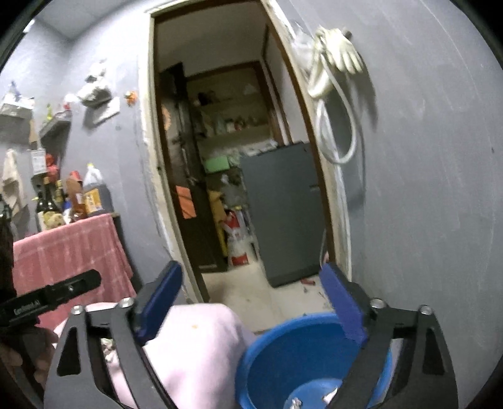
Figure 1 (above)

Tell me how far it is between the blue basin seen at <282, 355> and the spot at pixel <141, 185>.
78.3 centimetres

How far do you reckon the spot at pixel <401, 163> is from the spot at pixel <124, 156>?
105.3 centimetres

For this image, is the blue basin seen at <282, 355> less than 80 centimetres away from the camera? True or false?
true

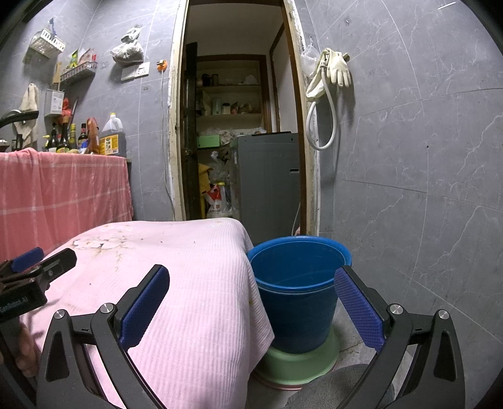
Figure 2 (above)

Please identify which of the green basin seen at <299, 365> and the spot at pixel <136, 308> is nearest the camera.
the spot at pixel <136, 308>

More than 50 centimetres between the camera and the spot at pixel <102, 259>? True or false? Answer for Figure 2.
false

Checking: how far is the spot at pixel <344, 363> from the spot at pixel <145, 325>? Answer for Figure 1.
49.7 centimetres

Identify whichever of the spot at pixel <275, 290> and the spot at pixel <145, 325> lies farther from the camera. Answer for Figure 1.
the spot at pixel <275, 290>

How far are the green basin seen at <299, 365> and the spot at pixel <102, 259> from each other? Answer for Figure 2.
55.1 centimetres

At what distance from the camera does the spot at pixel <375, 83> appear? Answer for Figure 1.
42.1 centimetres

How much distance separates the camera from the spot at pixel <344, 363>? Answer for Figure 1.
31.8 centimetres

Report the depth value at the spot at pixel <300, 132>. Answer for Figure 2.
106.6 centimetres

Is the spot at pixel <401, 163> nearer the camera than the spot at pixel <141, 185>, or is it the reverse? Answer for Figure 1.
the spot at pixel <401, 163>

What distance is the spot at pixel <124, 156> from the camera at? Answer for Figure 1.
70.1 centimetres

